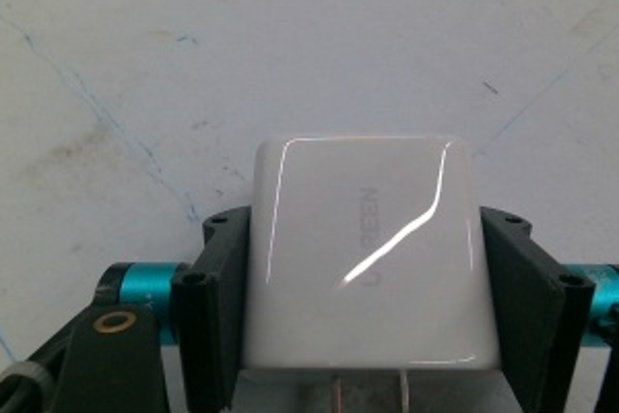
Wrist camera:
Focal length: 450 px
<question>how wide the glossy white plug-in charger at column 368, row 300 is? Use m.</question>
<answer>0.040</answer>
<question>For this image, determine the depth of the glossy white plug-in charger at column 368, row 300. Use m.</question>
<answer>0.073</answer>
